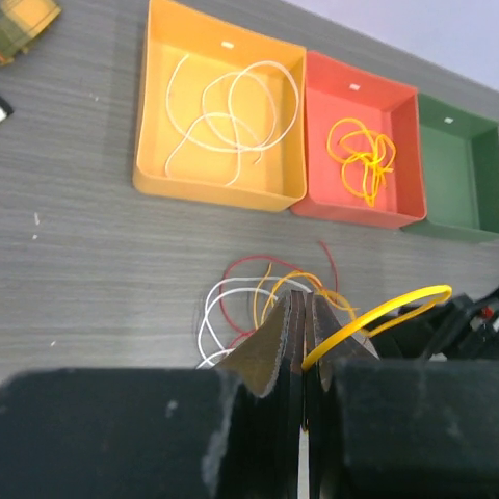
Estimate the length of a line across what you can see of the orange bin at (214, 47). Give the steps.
Real span ≈ 20.4 cm
Edge pixels: (218, 203), (233, 25)
Span in the image = √((233 − 218)² + (203 − 25)²) = 179 px
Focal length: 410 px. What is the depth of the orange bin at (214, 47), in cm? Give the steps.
Distance from the camera = focal length × real span / span in the image = 410 × 20.4 / 179 = 46.7 cm
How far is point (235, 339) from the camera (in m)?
0.453
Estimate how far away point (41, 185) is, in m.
0.392
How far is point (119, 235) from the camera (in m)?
0.418
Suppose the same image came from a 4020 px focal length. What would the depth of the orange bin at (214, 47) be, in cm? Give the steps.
Distance from the camera = focal length × real span / span in the image = 4020 × 20.4 / 179 = 458.1 cm
